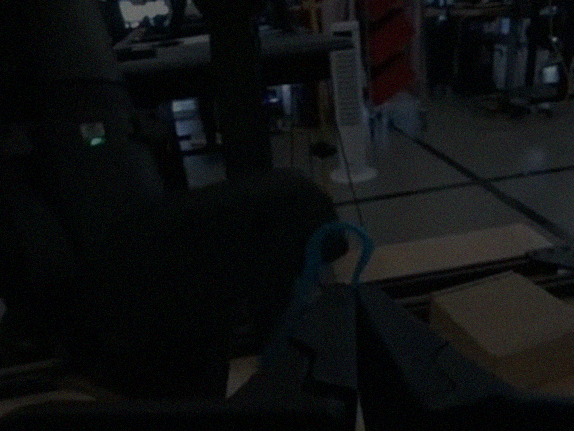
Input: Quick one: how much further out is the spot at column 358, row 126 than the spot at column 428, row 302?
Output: 2.68 metres.
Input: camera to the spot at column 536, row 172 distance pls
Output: 2.97 metres.
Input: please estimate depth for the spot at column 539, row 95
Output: 4.19 metres.
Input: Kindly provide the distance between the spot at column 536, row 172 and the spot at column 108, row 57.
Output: 3.23 metres.
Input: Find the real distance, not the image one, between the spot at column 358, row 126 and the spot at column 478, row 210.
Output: 1.01 metres.
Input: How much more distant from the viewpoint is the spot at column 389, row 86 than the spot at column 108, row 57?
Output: 4.07 metres.
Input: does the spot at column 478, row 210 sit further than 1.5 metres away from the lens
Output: Yes.
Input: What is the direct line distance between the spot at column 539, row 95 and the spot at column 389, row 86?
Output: 1.33 metres.
